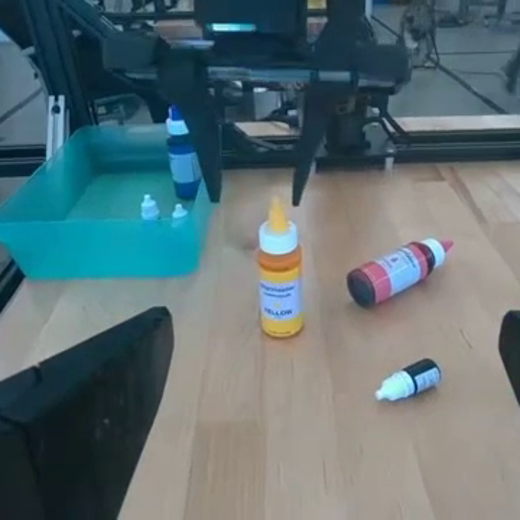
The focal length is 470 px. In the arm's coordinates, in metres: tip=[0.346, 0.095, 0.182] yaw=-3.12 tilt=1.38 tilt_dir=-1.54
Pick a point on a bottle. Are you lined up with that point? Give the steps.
Bottle: pixel (389, 275)
Going straight down, the gripper lands: below the image
Offset right in the image ≈ 0.062 m
Offset up in the image ≈ 0.249 m
Image right, in the arm's axes = (cos(yaw), sin(yaw)) = (cos(-3.12), sin(-3.12)) = (-1.000, -0.022)
Image up, in the arm's axes = (-sin(yaw), cos(yaw)) = (0.022, -1.000)
Move = offset right · image right + offset up · image up = 0.062 · (-1.000, -0.022) + 0.249 · (0.022, -1.000) = (-0.057, -0.250) m
New position = tip + move = (0.346, 0.095) + (-0.057, -0.250) = (0.289, -0.155) m
Distance to move = √((-0.057)² + (-0.250)²) = 0.256 m
Lined up (within 0.02 m)? 0.256 ≥ 0.02, so no
